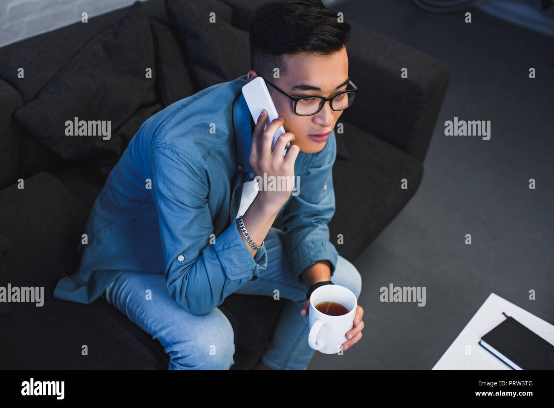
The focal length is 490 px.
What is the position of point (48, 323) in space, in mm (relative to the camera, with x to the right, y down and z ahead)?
(-603, 315, 1296)

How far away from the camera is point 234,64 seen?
1.85m

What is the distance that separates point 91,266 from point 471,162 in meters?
2.11

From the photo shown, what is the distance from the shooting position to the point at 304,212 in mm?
1454

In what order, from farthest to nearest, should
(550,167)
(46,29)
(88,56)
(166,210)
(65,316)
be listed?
1. (550,167)
2. (46,29)
3. (88,56)
4. (65,316)
5. (166,210)

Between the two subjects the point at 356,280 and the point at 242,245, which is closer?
the point at 242,245

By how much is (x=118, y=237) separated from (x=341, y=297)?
619mm

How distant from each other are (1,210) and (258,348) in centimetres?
88

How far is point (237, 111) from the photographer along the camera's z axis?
48.0 inches

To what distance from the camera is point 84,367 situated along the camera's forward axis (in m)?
1.22

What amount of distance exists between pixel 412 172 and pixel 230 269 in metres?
1.10

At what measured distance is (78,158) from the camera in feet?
5.28

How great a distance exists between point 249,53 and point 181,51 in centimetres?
26

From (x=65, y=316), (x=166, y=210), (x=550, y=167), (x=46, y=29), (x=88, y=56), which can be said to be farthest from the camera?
(x=550, y=167)

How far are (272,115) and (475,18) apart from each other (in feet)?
12.8

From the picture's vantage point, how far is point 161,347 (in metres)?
1.30

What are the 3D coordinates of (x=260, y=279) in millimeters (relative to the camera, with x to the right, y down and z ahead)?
(-50, 226, 1462)

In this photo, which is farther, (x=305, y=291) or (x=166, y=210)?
(x=305, y=291)

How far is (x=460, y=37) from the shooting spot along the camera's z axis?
155 inches

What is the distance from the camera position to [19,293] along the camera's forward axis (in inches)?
52.5

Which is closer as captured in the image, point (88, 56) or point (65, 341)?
point (65, 341)

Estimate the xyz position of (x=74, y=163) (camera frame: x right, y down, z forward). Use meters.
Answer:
(-0.70, -0.14, 1.70)

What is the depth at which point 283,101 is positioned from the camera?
1.13 metres
